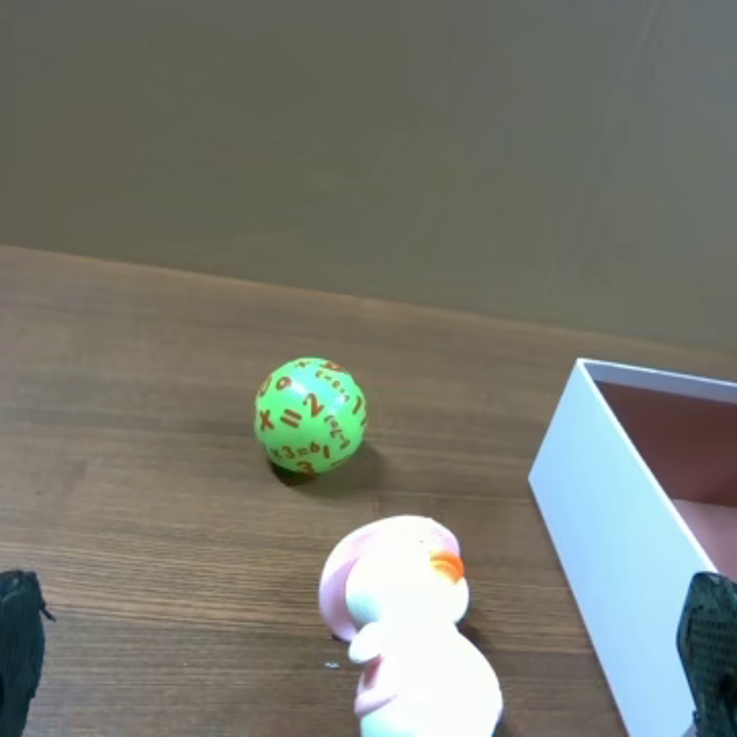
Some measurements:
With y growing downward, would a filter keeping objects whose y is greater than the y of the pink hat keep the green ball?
No.
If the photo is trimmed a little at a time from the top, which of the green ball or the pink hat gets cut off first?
The green ball.
